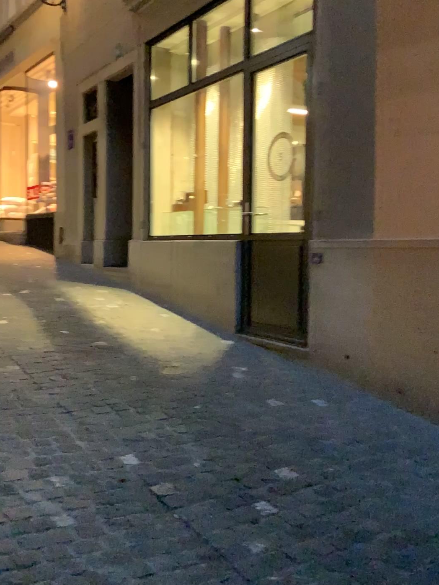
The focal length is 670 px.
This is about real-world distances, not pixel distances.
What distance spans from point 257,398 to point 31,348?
5.96 feet

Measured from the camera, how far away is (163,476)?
314cm

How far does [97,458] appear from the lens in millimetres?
3270

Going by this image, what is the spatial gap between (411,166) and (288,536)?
239 cm

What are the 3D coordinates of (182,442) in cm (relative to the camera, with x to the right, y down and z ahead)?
(-20, 78, 353)

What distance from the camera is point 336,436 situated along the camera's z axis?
12.1 ft

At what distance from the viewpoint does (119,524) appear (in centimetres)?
268

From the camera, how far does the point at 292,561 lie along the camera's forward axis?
8.33ft

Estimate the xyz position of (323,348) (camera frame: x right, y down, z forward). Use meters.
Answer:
(0.76, 0.40, 4.86)

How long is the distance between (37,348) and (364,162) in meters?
2.72

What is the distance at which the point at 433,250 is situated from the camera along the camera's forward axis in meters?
3.93

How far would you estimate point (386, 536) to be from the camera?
2.72m

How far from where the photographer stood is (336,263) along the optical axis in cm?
470

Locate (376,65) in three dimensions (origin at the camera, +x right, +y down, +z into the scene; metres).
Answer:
(1.03, -1.48, 4.27)

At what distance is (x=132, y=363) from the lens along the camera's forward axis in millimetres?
4771
